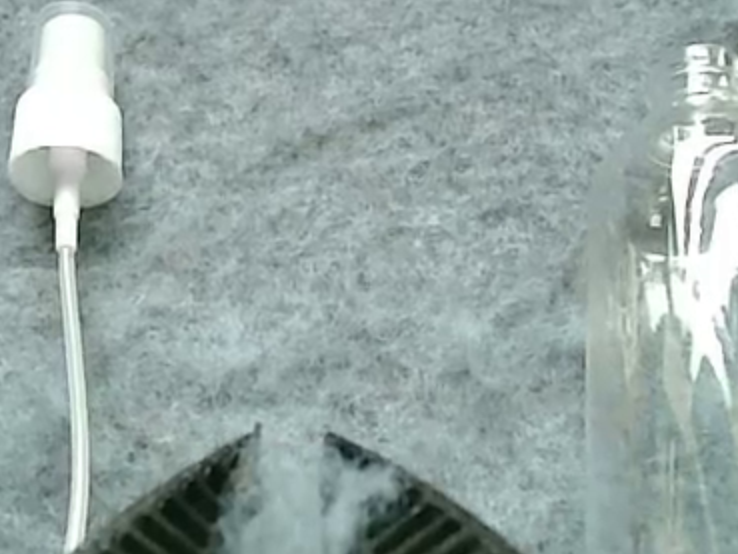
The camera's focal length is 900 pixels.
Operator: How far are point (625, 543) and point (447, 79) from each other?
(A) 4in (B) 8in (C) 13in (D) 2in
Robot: (A) 4in
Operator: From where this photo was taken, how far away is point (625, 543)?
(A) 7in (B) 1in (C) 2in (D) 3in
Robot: (A) 7in
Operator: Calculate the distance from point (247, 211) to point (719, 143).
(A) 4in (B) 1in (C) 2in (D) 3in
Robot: (A) 4in
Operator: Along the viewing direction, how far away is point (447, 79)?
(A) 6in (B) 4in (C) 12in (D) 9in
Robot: (D) 9in
